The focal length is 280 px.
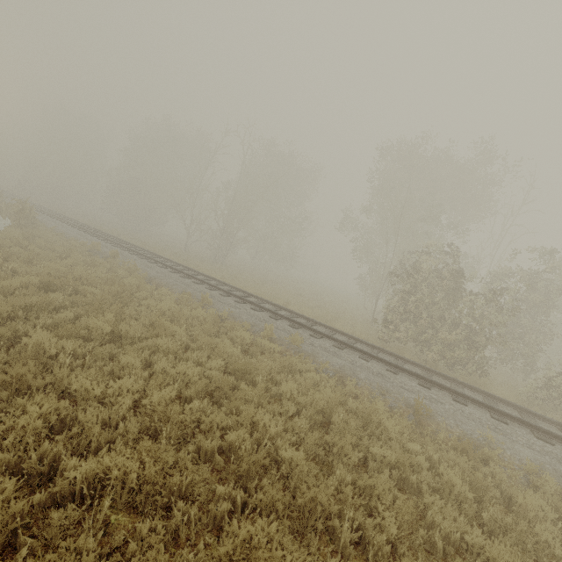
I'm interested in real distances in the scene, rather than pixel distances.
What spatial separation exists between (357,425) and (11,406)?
6193mm

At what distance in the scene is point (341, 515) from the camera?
13.2ft

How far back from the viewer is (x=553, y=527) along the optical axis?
459 centimetres

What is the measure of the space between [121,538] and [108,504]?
14.4 inches

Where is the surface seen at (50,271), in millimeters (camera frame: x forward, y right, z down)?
(9703, -7960, -318)

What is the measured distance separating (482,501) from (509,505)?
2.62ft

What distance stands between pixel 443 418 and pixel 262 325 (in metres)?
6.43

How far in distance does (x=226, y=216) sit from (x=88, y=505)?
27.1 m

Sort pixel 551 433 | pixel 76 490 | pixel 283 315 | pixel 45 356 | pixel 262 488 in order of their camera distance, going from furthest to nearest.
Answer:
pixel 283 315 > pixel 551 433 > pixel 45 356 > pixel 262 488 > pixel 76 490

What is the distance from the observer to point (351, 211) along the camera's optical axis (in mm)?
30172

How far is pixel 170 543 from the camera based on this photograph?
10.4 feet

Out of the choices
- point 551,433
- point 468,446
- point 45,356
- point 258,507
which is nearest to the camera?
point 258,507

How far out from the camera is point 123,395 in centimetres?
463

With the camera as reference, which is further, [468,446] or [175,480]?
[468,446]

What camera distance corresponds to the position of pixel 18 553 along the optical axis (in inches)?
99.3

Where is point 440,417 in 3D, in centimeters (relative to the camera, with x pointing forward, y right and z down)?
(748, 424, 363)

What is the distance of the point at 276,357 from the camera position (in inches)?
311

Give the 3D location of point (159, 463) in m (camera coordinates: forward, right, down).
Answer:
(3.42, -1.48, 2.22)

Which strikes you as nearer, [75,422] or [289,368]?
[75,422]

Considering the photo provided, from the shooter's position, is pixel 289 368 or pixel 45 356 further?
pixel 289 368

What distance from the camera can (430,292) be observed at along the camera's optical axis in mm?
14102
